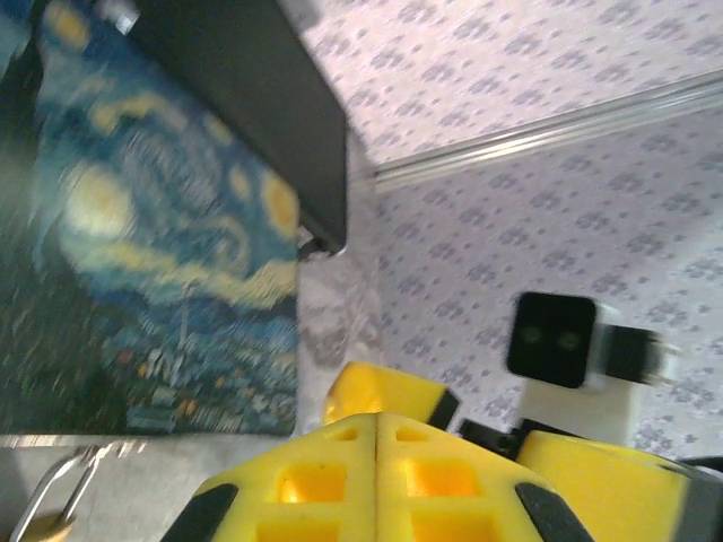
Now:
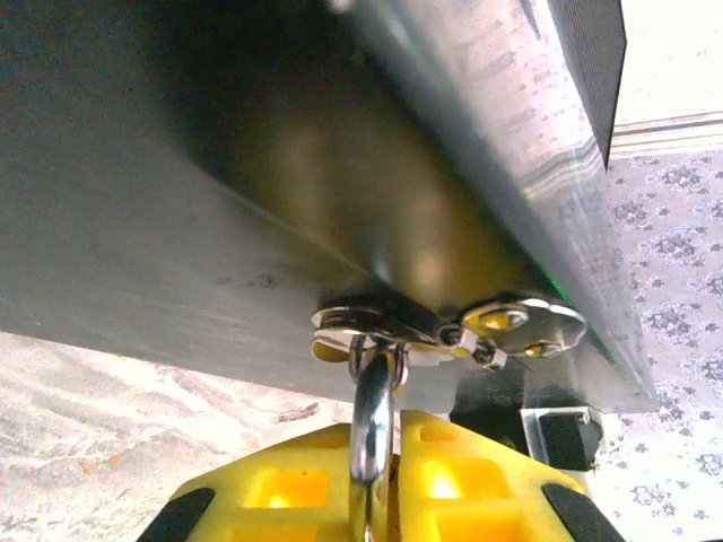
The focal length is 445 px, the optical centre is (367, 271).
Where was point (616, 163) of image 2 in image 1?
[390, 193]
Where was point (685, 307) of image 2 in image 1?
[457, 295]
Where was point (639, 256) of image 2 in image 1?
[420, 264]
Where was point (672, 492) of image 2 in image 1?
hidden
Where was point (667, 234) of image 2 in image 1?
[435, 242]
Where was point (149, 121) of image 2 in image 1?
out of view
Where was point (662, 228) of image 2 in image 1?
[431, 239]
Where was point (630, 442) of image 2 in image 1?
hidden
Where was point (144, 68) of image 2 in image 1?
out of view
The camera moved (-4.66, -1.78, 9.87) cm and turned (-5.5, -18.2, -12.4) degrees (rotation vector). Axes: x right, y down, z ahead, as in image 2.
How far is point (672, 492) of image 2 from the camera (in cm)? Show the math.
Match in image 1: hidden, so can't triangulate
Depth: about 53.9 cm
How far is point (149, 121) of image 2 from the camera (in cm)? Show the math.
Match in image 1: out of view, so can't triangulate
Depth: about 4.7 cm
